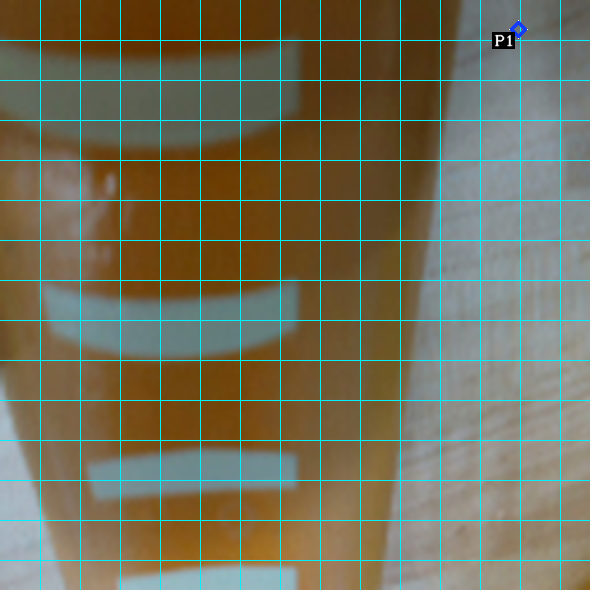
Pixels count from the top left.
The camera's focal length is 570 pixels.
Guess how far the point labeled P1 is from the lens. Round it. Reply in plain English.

The camera is separated from the point labeled P1 by 7 centimeters.

